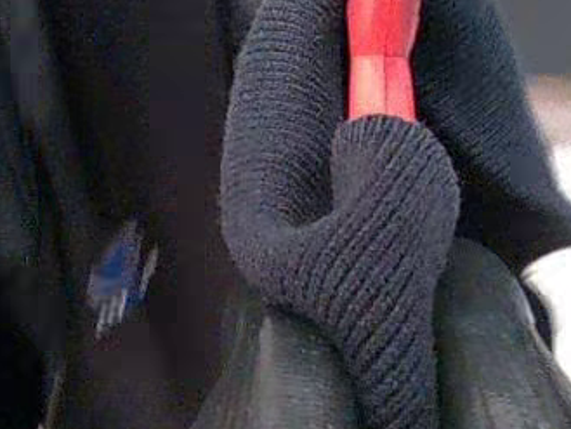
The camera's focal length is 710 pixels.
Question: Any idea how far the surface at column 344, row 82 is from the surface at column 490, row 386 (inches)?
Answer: Around 1.9 in, point to point.

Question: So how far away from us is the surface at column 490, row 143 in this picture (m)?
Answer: About 0.102 m.

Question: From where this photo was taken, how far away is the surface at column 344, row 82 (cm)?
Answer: Around 9.4 cm.

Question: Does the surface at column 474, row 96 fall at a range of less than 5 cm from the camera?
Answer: Nope

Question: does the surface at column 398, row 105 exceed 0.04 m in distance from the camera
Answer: Yep

